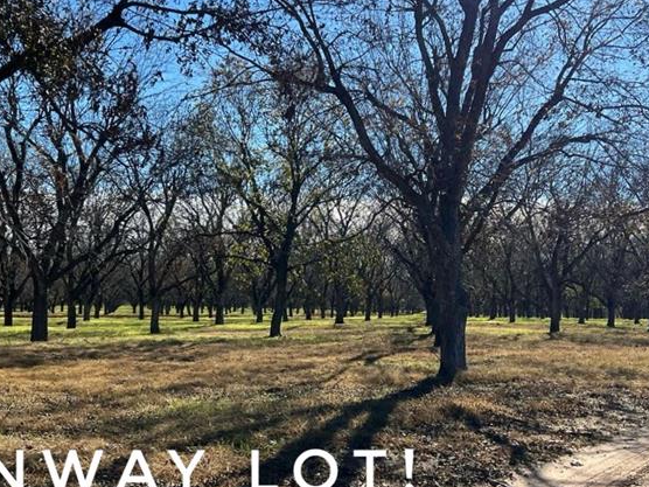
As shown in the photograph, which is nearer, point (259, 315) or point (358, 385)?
point (358, 385)

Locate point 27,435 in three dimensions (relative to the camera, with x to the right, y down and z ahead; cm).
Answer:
(-351, 229, 993)

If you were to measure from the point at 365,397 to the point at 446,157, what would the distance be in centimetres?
540

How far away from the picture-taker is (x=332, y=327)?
164 feet

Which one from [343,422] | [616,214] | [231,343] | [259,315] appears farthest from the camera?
[259,315]

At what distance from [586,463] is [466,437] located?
1.62 metres

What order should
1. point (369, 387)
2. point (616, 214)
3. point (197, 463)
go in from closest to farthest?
point (197, 463) < point (369, 387) < point (616, 214)

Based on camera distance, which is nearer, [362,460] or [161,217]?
[362,460]

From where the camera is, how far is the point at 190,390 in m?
14.8

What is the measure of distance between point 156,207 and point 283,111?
33.5 meters

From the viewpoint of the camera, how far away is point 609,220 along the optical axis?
2002 cm

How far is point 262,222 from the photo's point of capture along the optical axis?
3886cm

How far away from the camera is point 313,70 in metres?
15.5

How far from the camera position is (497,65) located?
16.9 m

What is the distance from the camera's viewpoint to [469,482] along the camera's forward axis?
799 cm

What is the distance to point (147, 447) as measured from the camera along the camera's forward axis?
30.0 ft

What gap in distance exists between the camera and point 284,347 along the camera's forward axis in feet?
94.7

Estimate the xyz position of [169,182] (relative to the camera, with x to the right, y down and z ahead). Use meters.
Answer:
(-7.49, -2.97, 40.35)

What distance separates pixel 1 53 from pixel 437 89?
32.0 feet

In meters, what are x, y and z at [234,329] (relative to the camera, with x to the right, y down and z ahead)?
(-4.93, 4.80, 44.92)

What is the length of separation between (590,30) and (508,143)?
9.86 feet

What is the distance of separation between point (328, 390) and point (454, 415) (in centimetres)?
338
